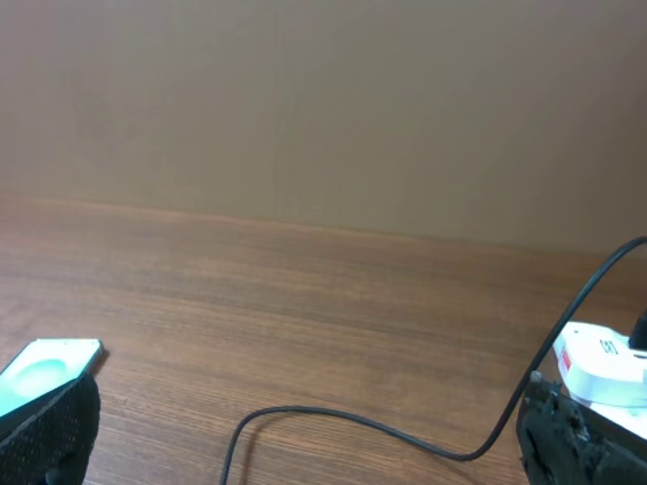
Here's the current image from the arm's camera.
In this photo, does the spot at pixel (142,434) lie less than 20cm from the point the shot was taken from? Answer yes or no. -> No
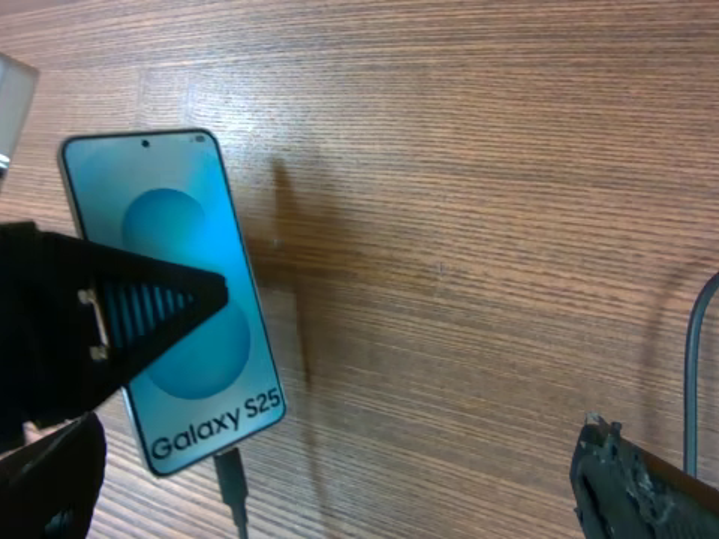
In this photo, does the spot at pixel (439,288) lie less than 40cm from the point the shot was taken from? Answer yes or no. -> Yes
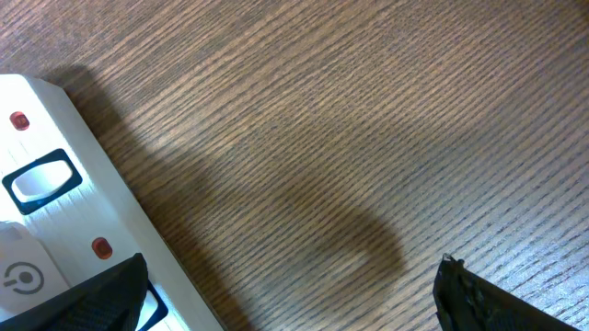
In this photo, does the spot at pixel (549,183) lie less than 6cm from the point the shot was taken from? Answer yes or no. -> No
